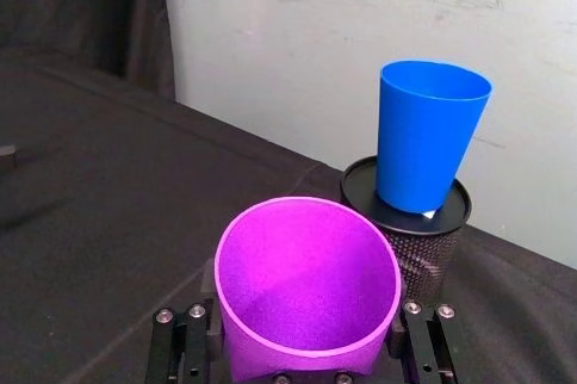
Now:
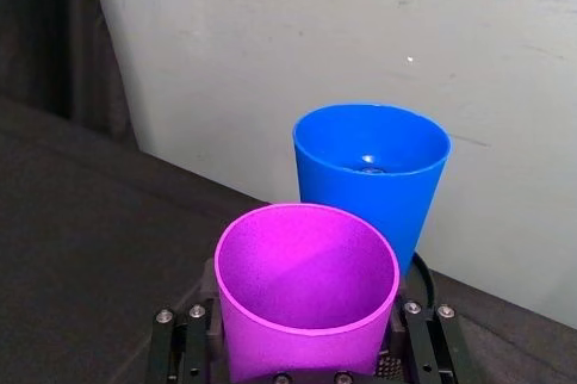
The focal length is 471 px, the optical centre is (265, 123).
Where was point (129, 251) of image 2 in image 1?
[209, 183]
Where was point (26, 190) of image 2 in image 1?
[116, 134]
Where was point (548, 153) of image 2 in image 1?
[555, 156]
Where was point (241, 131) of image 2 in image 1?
[277, 125]
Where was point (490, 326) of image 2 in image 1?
[502, 258]
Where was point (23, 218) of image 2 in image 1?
[117, 153]
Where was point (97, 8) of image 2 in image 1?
[161, 3]
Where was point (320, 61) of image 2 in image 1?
[360, 64]
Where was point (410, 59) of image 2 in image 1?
hidden
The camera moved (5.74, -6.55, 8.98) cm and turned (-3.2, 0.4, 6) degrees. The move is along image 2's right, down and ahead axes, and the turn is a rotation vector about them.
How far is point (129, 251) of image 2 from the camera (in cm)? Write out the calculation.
In image 1: (209, 183)
Lens distortion: small
Corrected for the turn = (209, 183) rotated by (3.2, -0.4, -6) degrees = (211, 162)
Parallax in y = 162 − 251 = -89 px
Pixels from centre = 162 − 123 = 39 px
Depth = (focal length × move down − pixels from centre × move ahead) ÷ parallax = (471 × (-6.55) − 39 × 8.98) ÷ (-89) = (-3085.05 − 350.22) ÷ (-89) = -3435.27 ÷ (-89) = 38.6 cm
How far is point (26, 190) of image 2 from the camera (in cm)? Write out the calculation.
In image 1: (116, 134)
Lens distortion: small
Corrected for the turn = (116, 134) rotated by (3.2, -0.4, -6) degrees = (113, 123)
Parallax in x = 113 − 26 = 87 px
Pixels from centre = 113 − 265 = -152 px
Depth = (focal length × move right − pixels from centre × move ahead) ÷ parallax = (471 × 5.74 − (-152) × 8.98) ÷ 87 = (2703.54 − (-1364.96)) ÷ 87 = 4068.5 ÷ 87 = 46.8 cm
